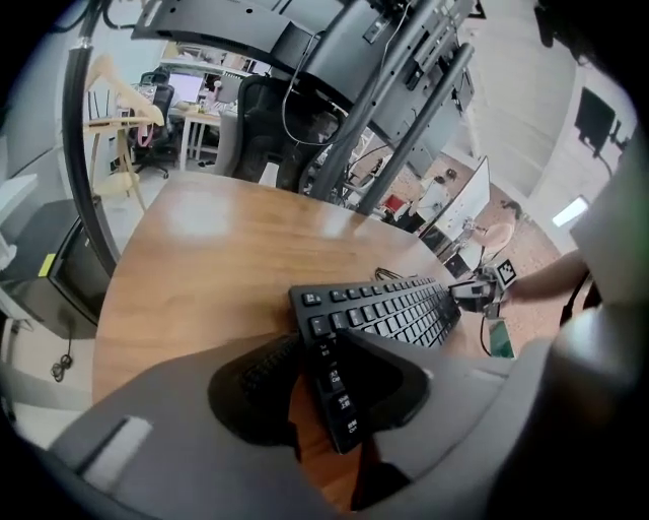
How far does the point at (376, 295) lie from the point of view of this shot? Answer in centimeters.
14.4 cm.

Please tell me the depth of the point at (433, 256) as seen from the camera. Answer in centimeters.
64.6 cm.

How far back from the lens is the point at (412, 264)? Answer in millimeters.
396 mm.

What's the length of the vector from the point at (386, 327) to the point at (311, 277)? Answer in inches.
3.8 in.

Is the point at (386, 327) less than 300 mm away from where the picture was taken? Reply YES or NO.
YES.

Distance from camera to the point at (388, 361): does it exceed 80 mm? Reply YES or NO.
NO.

